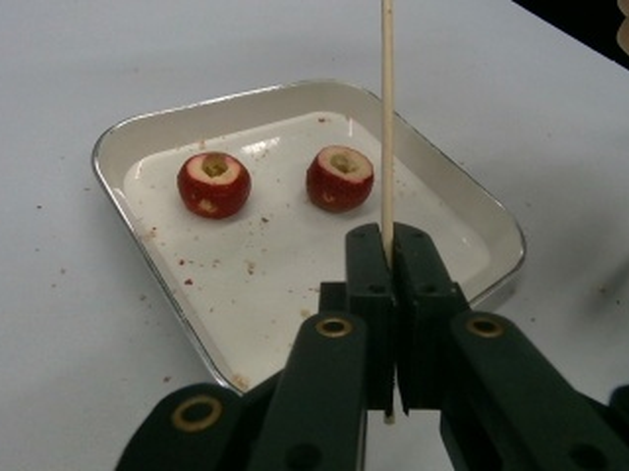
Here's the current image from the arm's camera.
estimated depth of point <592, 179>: 26 cm
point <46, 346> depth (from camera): 14 cm
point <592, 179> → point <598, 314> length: 11 cm
